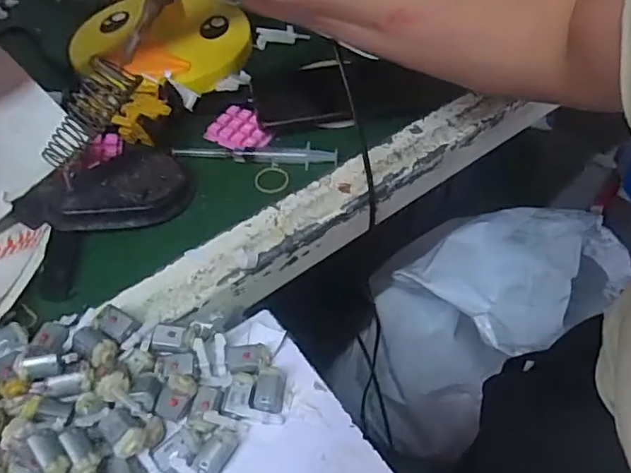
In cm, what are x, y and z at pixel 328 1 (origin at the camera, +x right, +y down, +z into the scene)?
(0.9, -15.9, 36.7)

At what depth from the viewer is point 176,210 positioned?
460 millimetres

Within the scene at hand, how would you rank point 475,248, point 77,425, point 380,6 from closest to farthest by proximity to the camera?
point 77,425 < point 380,6 < point 475,248

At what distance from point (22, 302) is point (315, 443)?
242 millimetres

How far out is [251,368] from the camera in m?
0.37

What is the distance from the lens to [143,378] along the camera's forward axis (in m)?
0.36

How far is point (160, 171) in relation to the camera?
0.48 metres

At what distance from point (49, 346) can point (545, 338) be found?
19.82 inches

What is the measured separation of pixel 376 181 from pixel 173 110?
0.21 m

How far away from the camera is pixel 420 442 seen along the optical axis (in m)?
0.89

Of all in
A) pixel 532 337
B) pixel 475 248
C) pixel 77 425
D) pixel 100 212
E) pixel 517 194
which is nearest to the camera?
pixel 77 425

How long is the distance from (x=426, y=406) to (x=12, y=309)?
65.8 centimetres

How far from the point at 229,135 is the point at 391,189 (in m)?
0.17

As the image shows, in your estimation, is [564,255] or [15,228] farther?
[564,255]

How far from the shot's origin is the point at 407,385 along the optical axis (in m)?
0.85

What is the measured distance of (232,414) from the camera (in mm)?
347

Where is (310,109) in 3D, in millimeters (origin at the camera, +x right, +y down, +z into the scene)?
(-7, -182, 782)

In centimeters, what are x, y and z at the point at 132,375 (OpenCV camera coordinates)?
(-12.1, 9.2, 36.3)

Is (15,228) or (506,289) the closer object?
(15,228)

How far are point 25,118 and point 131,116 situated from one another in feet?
0.29

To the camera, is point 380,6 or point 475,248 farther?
point 475,248

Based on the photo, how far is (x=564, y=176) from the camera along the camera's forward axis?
55.25 inches

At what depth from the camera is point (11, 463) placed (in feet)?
1.08
